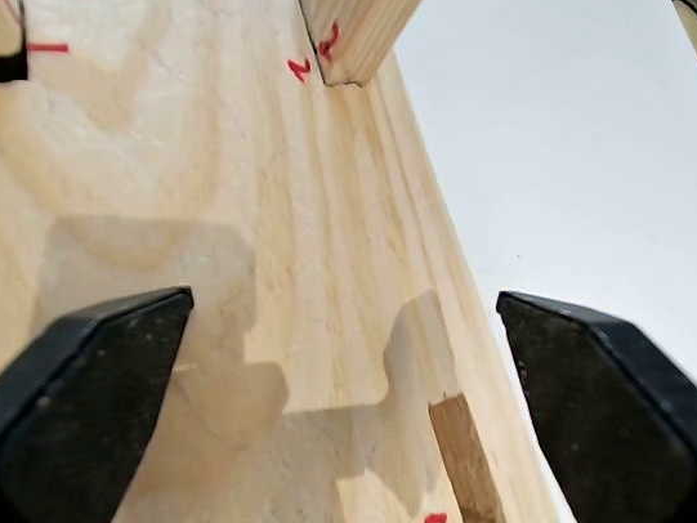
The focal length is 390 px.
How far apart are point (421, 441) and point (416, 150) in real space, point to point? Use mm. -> About 99 millimetres apart.
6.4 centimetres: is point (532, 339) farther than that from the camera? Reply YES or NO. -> YES
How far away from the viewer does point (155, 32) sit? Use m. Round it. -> The camera is 0.12 metres from point (155, 32).
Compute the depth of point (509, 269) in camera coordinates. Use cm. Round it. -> That's 17 centimetres.
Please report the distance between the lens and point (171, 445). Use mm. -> Depth: 87 millimetres.
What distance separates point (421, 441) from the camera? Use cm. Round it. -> The depth is 11 centimetres.
